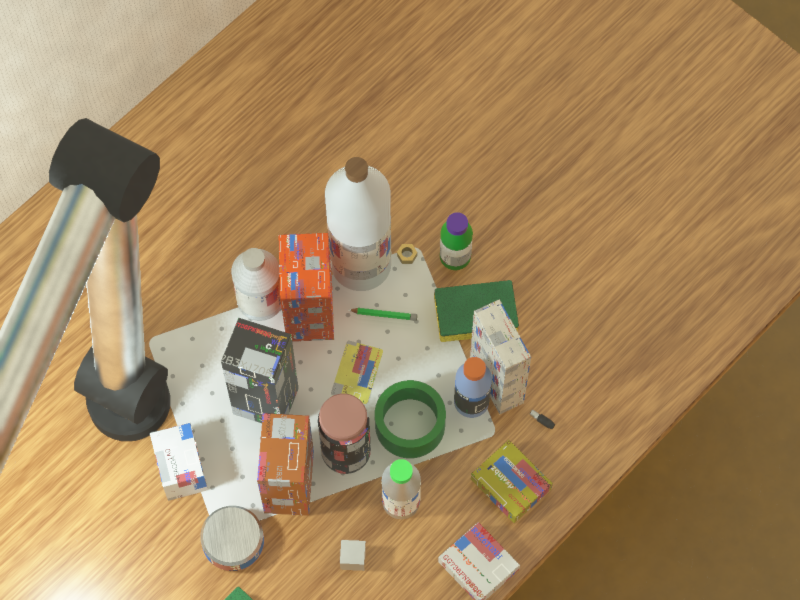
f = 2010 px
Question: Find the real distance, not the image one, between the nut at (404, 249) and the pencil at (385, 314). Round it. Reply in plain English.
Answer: About 0.1 m.

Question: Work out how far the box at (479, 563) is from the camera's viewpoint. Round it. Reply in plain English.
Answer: Close to 2.7 m.

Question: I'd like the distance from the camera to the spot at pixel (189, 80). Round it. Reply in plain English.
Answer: Around 3.0 m.

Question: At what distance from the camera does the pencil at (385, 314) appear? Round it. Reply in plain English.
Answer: About 2.9 m from the camera.

